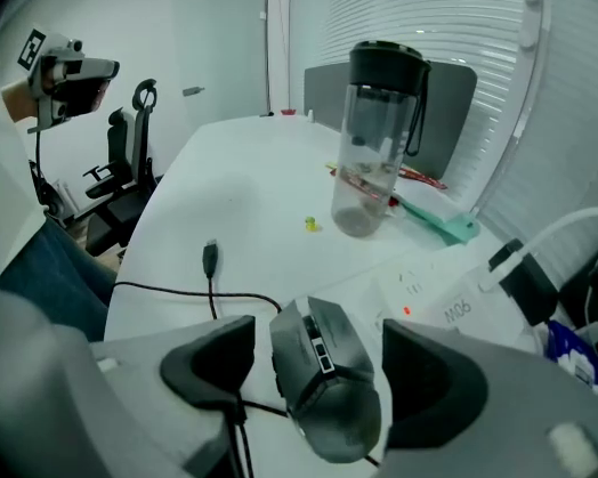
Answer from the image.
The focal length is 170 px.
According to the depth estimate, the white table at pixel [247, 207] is 10.6 inches from the camera.
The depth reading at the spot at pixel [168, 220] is 10.0 inches.
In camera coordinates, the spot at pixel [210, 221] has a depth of 9.8 inches.
